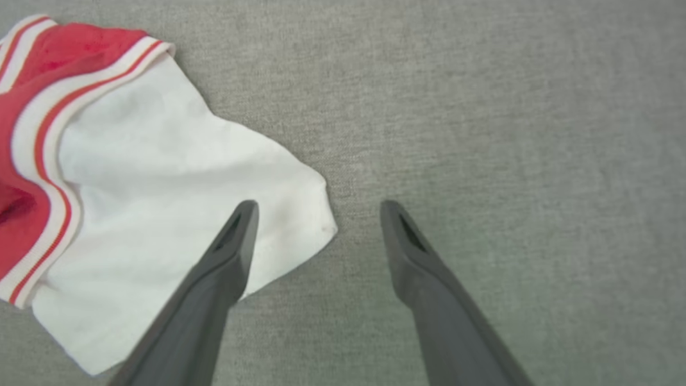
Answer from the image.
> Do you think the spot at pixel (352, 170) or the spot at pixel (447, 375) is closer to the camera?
spot at pixel (447, 375)
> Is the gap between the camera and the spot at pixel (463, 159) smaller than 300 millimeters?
Yes.
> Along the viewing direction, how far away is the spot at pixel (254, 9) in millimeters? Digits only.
141
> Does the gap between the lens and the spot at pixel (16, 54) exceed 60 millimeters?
Yes.
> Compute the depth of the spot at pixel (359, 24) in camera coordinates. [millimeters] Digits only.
137
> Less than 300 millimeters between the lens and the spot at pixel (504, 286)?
Yes.
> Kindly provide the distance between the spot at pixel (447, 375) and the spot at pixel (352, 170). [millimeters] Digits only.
81
